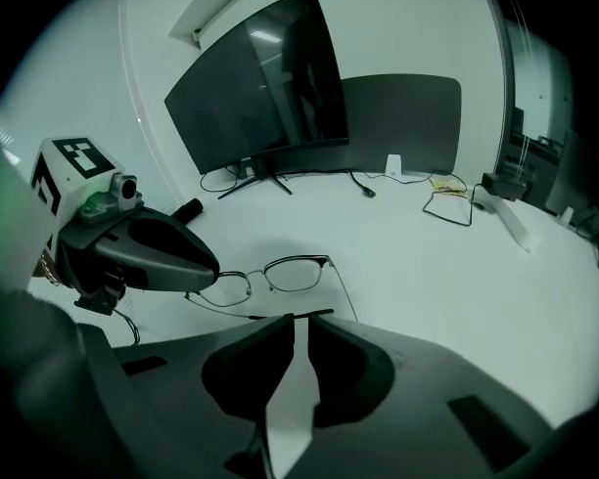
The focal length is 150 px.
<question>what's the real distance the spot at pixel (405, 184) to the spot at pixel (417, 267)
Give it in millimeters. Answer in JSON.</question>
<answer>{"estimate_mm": 256}</answer>
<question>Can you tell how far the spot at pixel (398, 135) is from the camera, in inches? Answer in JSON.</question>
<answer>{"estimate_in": 10.9}</answer>
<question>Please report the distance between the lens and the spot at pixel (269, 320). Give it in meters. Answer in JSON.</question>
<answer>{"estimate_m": 0.096}</answer>
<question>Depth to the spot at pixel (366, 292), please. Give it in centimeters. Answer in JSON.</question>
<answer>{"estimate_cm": 14.4}</answer>
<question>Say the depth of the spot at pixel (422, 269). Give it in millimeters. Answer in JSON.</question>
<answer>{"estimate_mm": 143}</answer>
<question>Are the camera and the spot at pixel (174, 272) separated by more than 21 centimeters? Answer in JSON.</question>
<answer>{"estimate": false}</answer>
